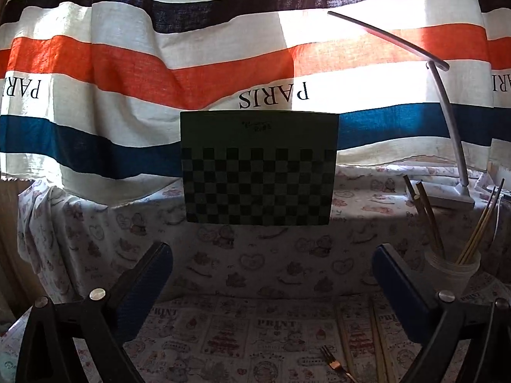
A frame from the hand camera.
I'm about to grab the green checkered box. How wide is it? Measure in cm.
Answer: Best guess: 17.1 cm.
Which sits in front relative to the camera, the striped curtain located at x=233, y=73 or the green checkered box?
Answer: The green checkered box, I think.
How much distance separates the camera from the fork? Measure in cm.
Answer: 19.9 cm, roughly.
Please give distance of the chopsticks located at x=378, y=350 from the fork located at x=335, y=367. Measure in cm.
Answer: Somewhere around 6.2 cm.
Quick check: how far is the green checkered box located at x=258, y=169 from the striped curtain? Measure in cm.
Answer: It comes to 14.9 cm.
